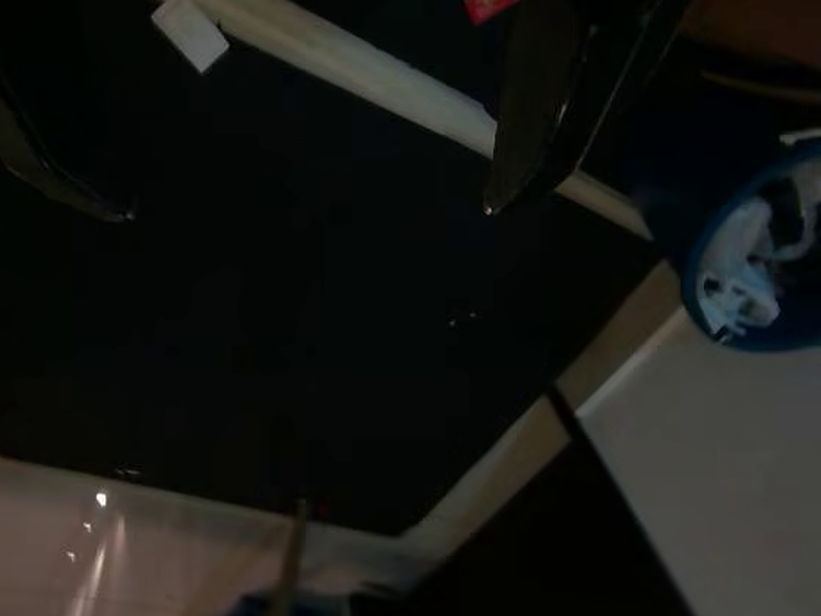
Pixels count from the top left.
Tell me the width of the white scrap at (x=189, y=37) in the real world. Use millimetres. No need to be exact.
55 millimetres

